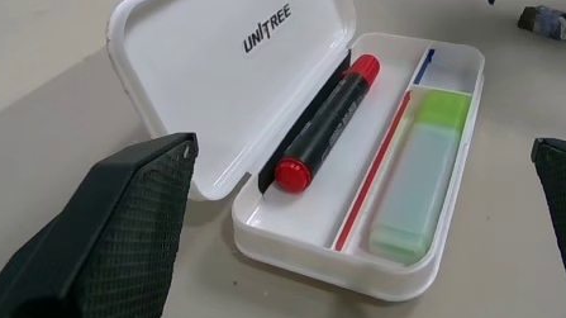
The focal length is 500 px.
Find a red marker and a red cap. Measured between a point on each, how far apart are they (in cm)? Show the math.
Red marker: pixel (312, 146), depth ≈ 22.9 cm
Red cap: pixel (291, 174), depth ≈ 21.9 cm
Difference in the image plane ≈ 1.5 cm
Depth difference = 22.9 - 21.9 = 1.0 cm
Straight-line distance = √(difference in the image plane² + depth difference²) = √(1.5² + 1.0²) = 1.8 cm
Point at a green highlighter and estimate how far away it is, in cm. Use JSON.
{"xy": [407, 214], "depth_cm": 20.3}
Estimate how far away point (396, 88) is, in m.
0.304
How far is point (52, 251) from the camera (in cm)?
6.1
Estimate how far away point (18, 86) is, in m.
0.320
